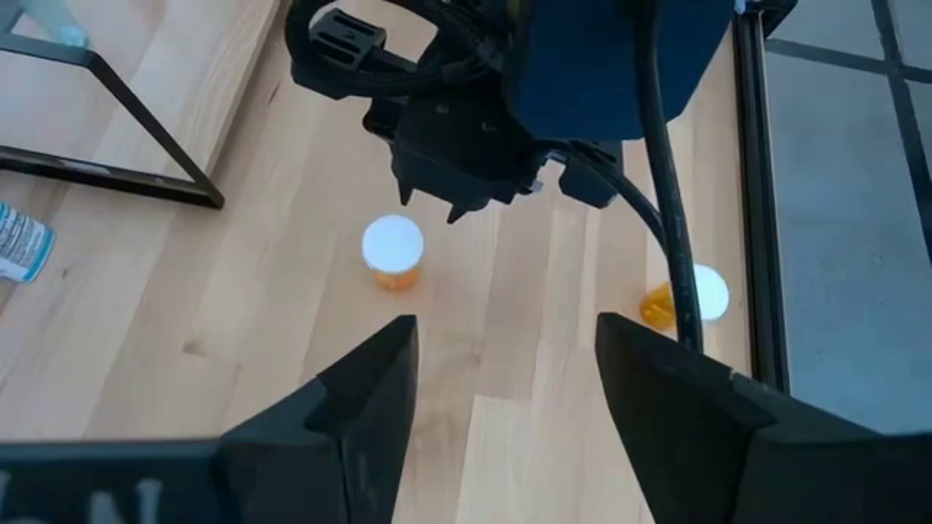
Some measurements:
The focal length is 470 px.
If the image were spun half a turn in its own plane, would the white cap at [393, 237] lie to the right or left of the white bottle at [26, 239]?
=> left
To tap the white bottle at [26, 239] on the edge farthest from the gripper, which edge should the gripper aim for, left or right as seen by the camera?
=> left
